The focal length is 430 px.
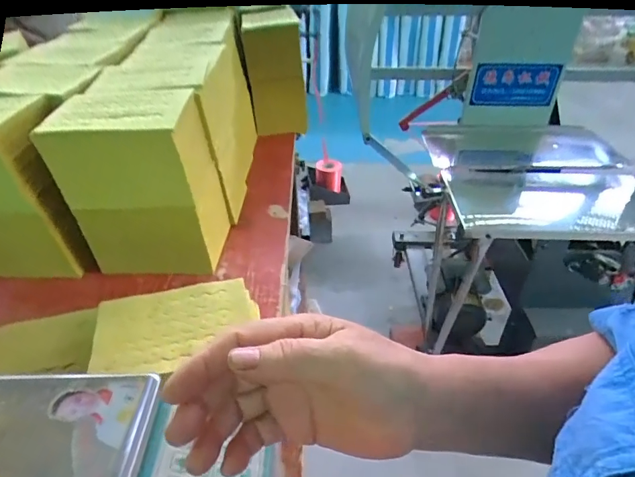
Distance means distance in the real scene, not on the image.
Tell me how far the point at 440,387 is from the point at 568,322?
44.81 inches

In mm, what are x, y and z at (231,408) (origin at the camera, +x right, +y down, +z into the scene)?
(-50, 98, 246)

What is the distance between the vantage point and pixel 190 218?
54.3 centimetres

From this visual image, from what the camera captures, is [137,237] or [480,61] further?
[480,61]

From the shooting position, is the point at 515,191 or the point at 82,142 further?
the point at 515,191

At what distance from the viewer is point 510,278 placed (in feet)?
5.07

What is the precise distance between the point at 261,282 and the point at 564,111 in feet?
5.70

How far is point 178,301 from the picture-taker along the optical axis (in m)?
0.48

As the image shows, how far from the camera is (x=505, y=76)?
1284 mm

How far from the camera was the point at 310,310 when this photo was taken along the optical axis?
1686 millimetres

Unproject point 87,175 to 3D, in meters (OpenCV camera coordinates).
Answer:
(-0.268, -0.073, 0.496)

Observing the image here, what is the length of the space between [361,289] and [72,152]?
1.49 m

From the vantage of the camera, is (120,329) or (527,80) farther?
(527,80)

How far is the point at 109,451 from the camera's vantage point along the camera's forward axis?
0.997 ft

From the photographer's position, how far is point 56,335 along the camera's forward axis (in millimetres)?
496

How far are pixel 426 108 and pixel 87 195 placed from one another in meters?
1.24

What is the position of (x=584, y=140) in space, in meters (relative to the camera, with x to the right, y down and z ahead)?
(0.825, -0.301, 1.313)

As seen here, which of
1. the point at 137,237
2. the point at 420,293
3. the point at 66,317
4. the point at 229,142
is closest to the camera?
the point at 66,317

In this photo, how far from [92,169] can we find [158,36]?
0.35m

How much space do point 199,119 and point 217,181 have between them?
100 mm

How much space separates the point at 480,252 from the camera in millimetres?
934

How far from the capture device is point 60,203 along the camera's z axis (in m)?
0.55

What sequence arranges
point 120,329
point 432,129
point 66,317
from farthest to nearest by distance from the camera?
point 432,129 > point 66,317 > point 120,329
